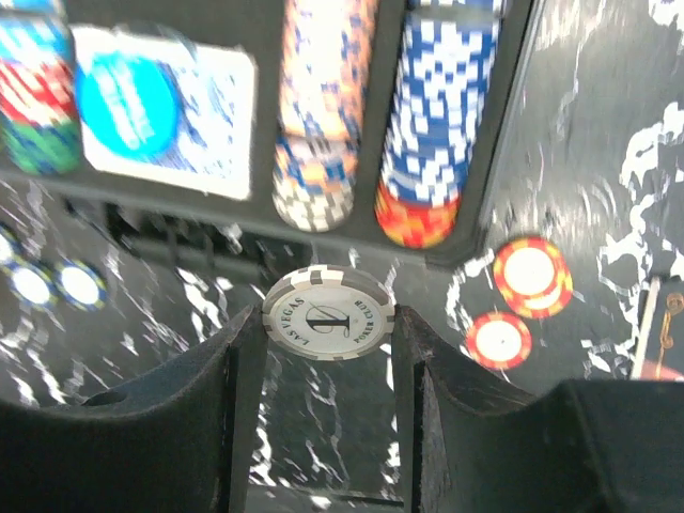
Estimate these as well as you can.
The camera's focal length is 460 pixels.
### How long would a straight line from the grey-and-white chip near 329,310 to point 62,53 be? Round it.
8 inches.

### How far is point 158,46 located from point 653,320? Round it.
12 inches.

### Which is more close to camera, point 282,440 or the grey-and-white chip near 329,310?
The grey-and-white chip near 329,310.

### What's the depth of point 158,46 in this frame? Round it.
8 inches.

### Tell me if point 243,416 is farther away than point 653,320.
No.

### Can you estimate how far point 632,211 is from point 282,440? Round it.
12 inches.

